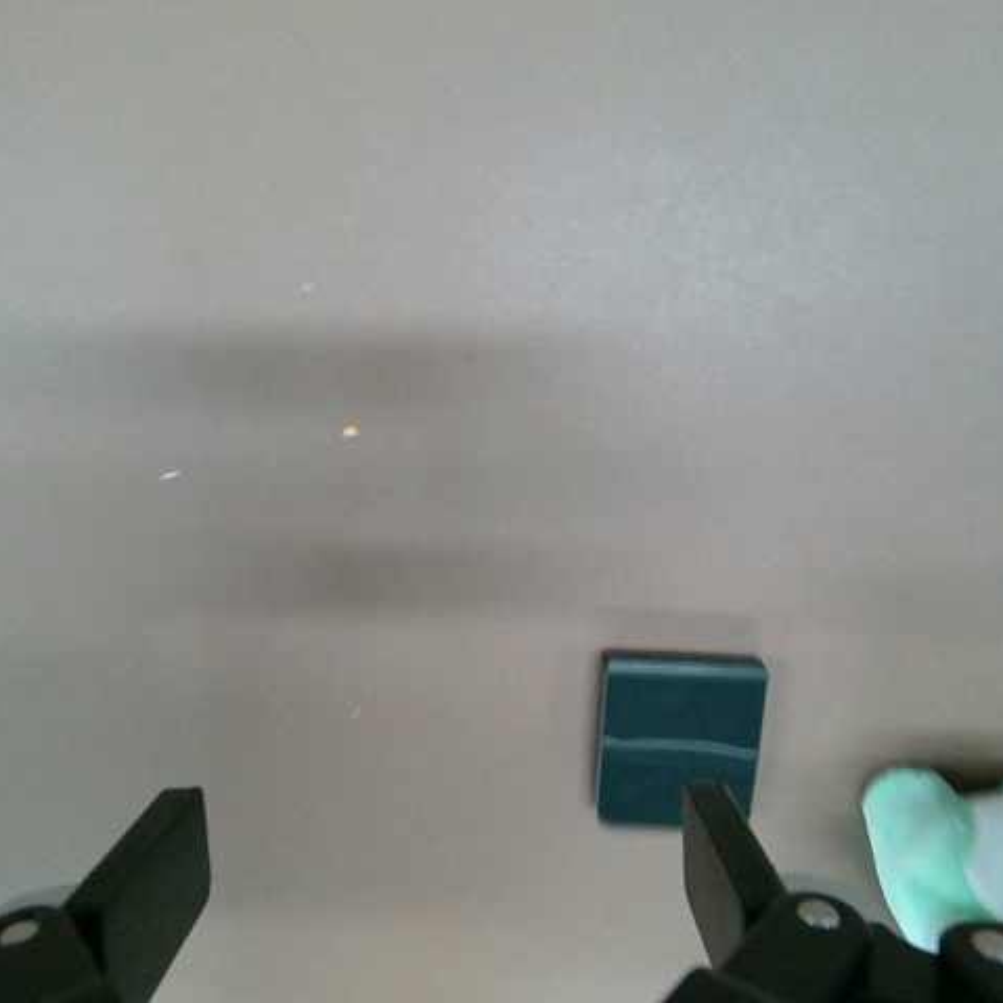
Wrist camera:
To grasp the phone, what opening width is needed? Just about 0.073 metres.
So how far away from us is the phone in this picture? 0.362 metres from the camera.
